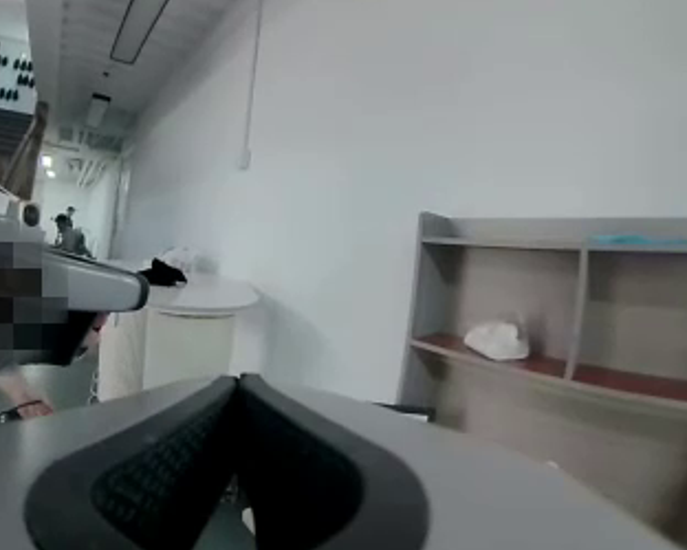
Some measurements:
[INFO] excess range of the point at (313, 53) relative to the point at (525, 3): 508 millimetres
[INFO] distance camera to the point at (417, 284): 720 millimetres
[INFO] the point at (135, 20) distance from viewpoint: 1314 millimetres
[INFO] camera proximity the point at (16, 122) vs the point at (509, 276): the point at (509, 276)
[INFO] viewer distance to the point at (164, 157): 2423 millimetres
